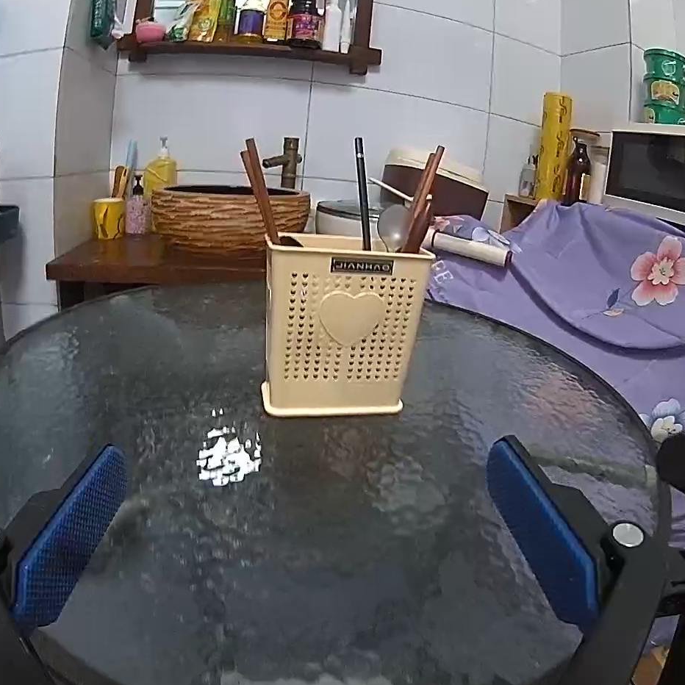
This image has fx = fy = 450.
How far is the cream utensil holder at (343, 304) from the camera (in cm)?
40.2
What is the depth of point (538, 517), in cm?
8.0
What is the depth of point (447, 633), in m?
0.195
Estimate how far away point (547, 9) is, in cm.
118.7
